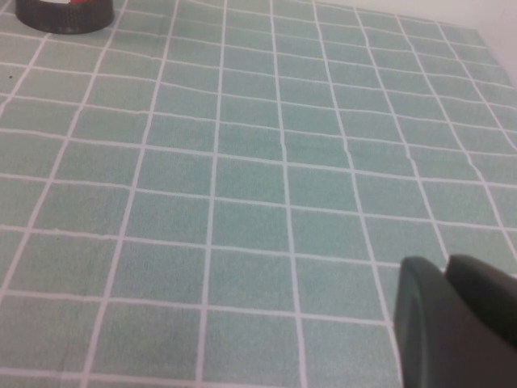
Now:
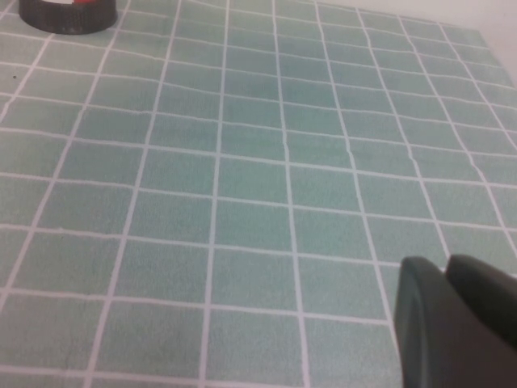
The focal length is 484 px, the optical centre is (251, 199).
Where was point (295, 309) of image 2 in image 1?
[292, 310]
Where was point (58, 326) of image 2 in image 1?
[54, 328]
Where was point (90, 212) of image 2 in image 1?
[87, 213]
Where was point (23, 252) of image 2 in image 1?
[19, 253]
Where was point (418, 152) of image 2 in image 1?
[416, 152]
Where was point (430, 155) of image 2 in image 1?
[428, 155]
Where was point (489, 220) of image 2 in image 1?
[487, 220]
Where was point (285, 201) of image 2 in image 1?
[283, 201]
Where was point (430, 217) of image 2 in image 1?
[428, 217]
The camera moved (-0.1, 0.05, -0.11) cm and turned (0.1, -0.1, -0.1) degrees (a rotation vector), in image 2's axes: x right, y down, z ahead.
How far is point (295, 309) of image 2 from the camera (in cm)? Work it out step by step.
Match in image 1: (292, 310)
Lens distortion: small
Without the rotation = (292, 310) rotated by (-0.1, 0.1, 0.1) degrees = (293, 311)
Parallax in x = 293 - 295 = -2 px, too small to triangulate
Estimated depth: about 24.2 cm
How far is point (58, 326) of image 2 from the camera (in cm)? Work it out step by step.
Match in image 1: (54, 328)
Lens distortion: small
Without the rotation = (54, 328) rotated by (-0.1, 0.1, 0.1) degrees = (55, 328)
Parallax in x = 55 - 58 = -3 px, too small to triangulate
Estimated depth: about 21.3 cm
